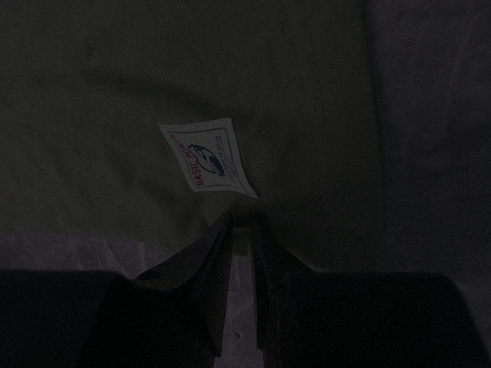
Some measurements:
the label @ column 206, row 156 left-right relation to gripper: left
